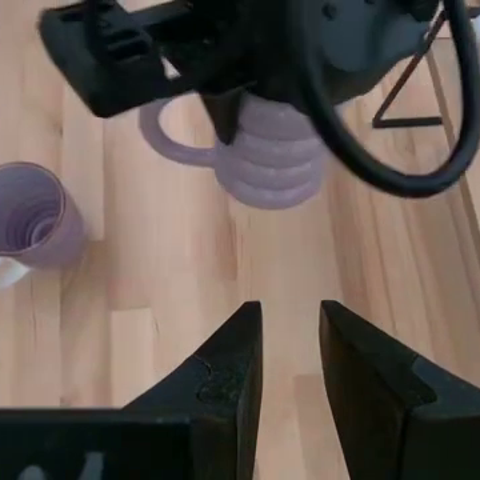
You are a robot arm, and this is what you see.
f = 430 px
What's the approach distance from the fingertips to the ribbed lilac mug at (264, 154), in inches?
7.5 in
